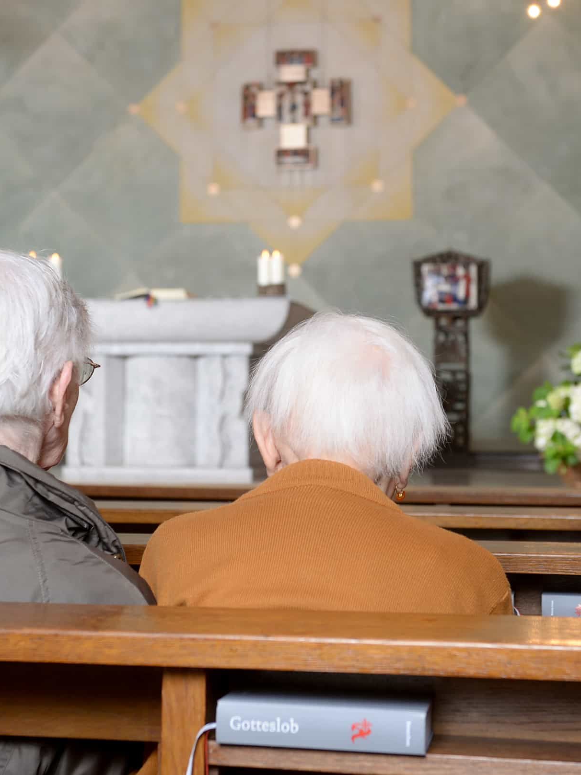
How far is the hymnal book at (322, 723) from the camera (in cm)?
100.5
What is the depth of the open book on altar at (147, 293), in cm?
460.9
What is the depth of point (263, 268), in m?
5.039
